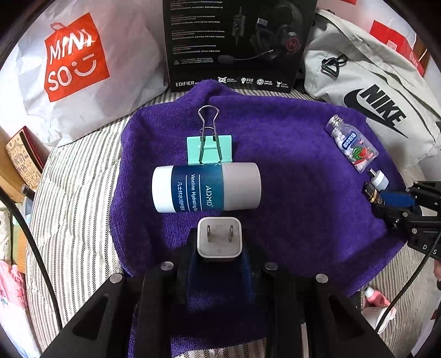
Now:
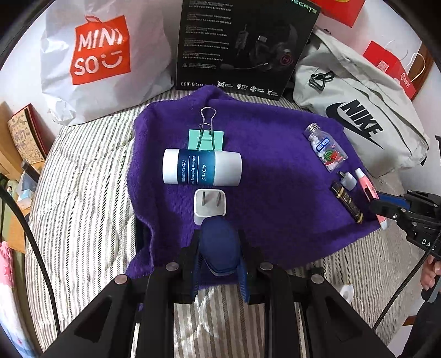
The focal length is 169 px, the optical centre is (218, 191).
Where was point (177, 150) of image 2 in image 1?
[170, 168]
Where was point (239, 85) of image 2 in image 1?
[243, 79]
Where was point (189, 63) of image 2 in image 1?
[181, 59]
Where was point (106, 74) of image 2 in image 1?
[82, 84]
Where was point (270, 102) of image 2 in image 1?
[282, 95]
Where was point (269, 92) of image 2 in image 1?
[279, 84]
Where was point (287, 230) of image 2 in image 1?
[320, 256]
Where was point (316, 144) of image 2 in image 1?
[341, 141]
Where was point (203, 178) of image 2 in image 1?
[209, 204]
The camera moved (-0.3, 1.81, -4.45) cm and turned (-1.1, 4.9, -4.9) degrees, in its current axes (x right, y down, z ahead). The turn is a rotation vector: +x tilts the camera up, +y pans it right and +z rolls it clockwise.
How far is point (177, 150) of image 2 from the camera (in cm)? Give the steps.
Match in image 1: (170, 168)
Lens distortion: small
Corrected for the turn = (170, 168) rotated by (1.1, -4.9, 4.9) degrees = (156, 159)
Disparity in x = 156 - 177 = -21 px
Pixels from centre = 156 - 218 = -62 px
Depth = (focal length * move right - pixels from centre * move ahead) / disparity = (169 * (-0.3) - (-62) * (-4.45)) / (-21) = (-50.7 - 275.9) / (-21) = -326.6 / (-21) = 15.6 cm
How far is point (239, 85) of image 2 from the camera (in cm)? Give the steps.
Match in image 1: (243, 79)
Lens distortion: too large to triangulate
Estimated depth ~ 26.9 cm
